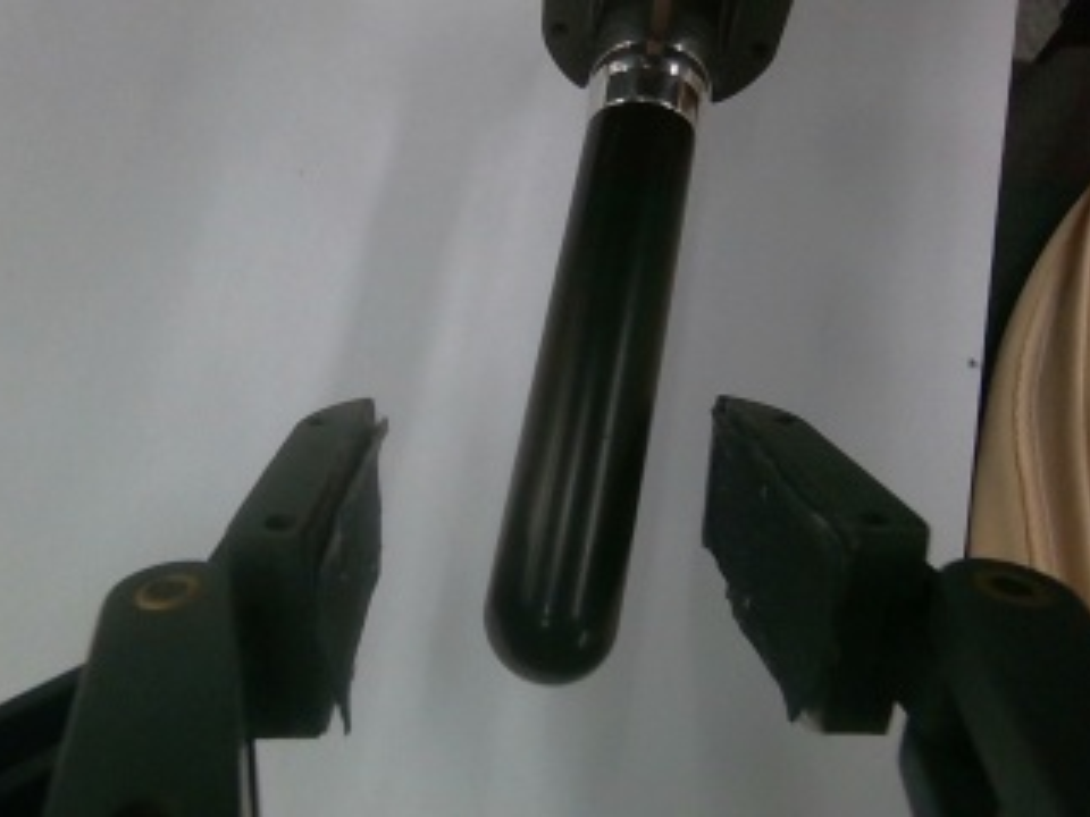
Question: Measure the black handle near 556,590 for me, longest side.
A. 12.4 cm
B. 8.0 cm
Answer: B

